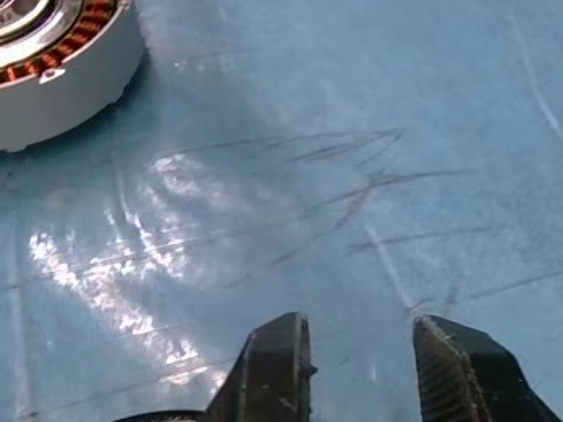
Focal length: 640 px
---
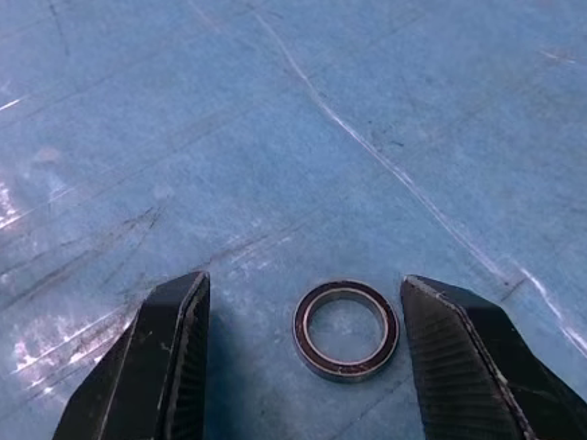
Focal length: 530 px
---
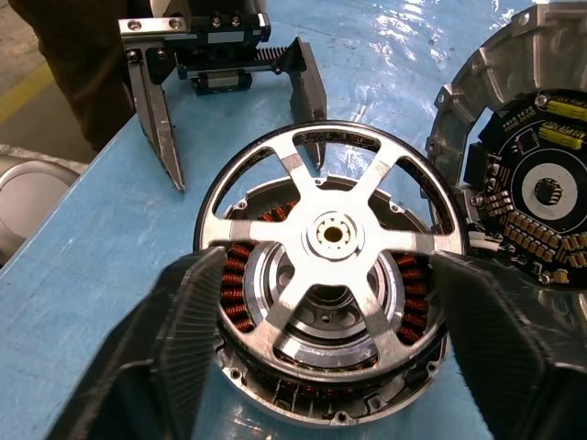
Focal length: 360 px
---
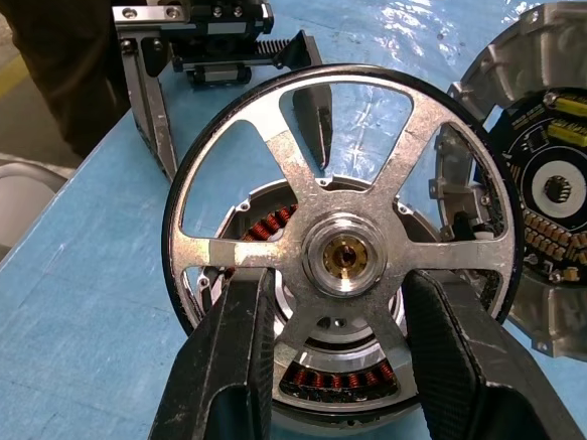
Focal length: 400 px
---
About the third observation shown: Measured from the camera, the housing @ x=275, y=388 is 11.3 cm away.
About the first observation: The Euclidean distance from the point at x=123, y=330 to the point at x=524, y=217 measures 12.5 cm.
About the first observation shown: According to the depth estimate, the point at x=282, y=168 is 20.5 cm from the camera.
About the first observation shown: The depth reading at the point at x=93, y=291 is 18.0 cm.
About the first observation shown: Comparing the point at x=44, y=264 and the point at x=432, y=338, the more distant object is the point at x=44, y=264.
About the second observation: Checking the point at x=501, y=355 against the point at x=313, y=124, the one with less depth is the point at x=501, y=355.
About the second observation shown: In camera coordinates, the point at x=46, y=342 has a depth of 10.4 cm.
